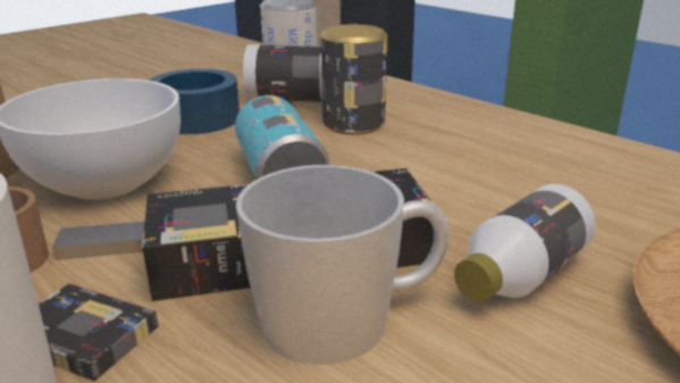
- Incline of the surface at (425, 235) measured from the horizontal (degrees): 90
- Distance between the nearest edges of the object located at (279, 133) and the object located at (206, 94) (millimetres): 87
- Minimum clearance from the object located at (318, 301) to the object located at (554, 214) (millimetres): 10
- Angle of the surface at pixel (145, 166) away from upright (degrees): 28
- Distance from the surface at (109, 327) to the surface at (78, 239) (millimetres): 129
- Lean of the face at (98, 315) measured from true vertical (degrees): 90
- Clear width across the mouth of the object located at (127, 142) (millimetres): 147
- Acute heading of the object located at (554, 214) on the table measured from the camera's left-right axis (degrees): 45
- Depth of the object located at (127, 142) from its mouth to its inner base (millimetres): 73
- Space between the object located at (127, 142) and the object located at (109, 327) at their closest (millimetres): 120
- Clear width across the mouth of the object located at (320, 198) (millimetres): 93
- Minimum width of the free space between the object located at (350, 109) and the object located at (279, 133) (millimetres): 65
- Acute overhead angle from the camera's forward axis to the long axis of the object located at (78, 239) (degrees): 81
